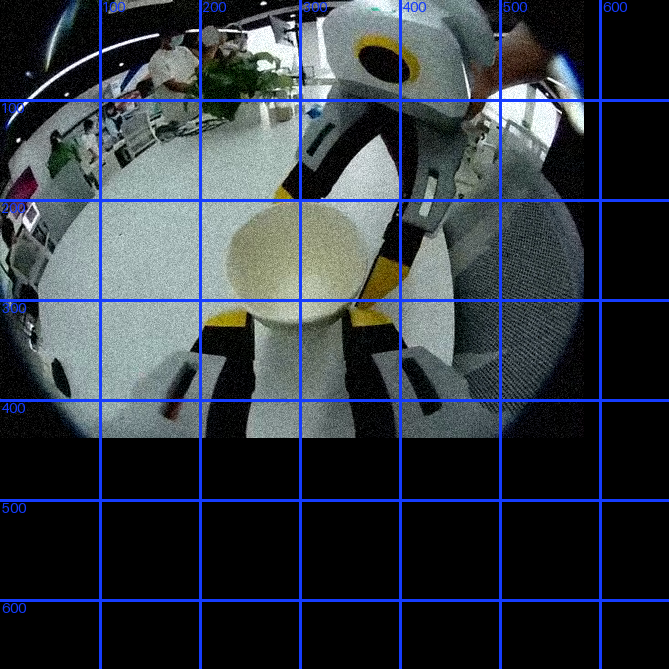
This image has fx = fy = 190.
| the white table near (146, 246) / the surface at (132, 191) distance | 31.6 centimetres. |
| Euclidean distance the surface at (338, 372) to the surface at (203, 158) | 55.5 centimetres. |
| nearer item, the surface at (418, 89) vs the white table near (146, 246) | The surface at (418, 89). |
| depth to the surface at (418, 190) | 9.5 centimetres. |
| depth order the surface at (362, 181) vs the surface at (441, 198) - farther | The surface at (362, 181). |
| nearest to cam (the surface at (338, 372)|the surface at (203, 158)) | The surface at (338, 372). |
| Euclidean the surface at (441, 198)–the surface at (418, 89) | 6.1 centimetres. |
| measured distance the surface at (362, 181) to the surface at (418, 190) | 24.8 centimetres. |
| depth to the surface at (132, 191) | 42.7 centimetres. |
